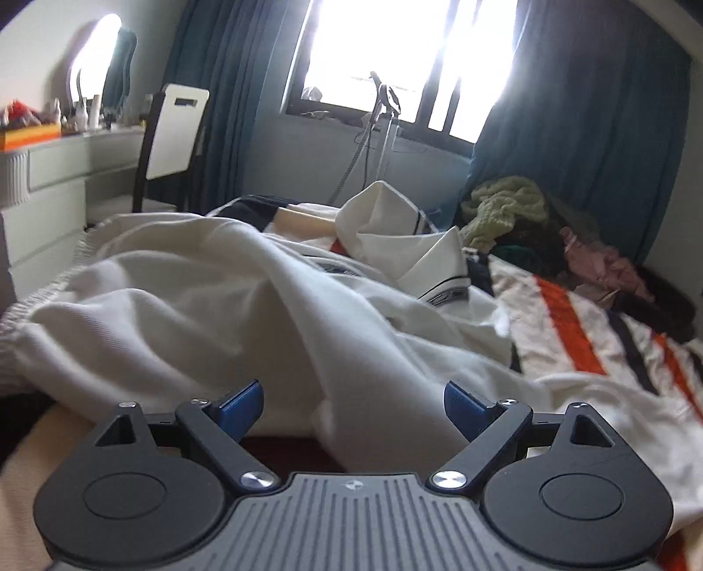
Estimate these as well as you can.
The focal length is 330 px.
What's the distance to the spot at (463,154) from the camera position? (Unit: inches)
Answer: The spot at (463,154) sits about 63.3 in away.
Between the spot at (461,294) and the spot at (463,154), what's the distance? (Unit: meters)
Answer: Estimated: 1.566 m.
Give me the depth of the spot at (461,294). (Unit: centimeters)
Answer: Approximately 35.6 cm.
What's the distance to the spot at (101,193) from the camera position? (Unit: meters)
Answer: Looks like 1.095 m.
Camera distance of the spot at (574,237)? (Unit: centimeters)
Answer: About 123.5 cm.
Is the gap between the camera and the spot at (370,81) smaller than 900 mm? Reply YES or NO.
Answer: NO.
